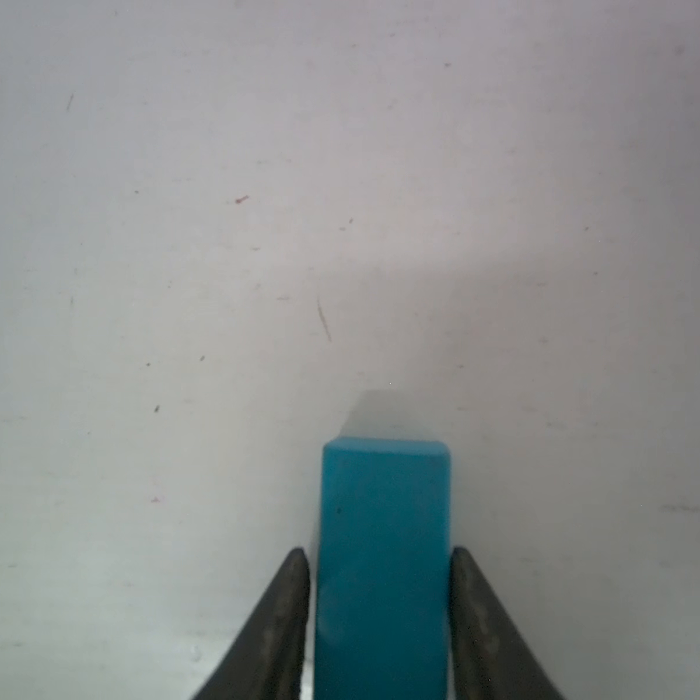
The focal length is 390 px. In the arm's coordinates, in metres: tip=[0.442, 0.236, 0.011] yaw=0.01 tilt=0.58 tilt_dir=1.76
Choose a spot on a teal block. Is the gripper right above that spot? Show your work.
Teal block: at (383, 515)
Where the gripper would land: (372, 571)
Gap right in the picture ≈ 0.004 m
Gap up in the picture ≈ 0.016 m
Picture right, in the arm's axes = (cos(yaw), sin(yaw)) = (cos(0.01), sin(0.01)) = (1.000, 0.010)
Picture up, in the arm's axes = (-sin(yaw), cos(yaw)) = (-0.010, 1.000)
Move = gap right × picture right + gap up × picture up = 0.004 × (1.000, 0.010) + 0.016 × (-0.010, 1.000) = (0.004, 0.016) m
Target = tip + move = (0.442, 0.236) + (0.004, 0.016) = (0.446, 0.252) m
Distance to move = √(0.004² + 0.016²) = 0.016 m
Lined up (within 0.02 m)? 0.016 < 0.02, so yes
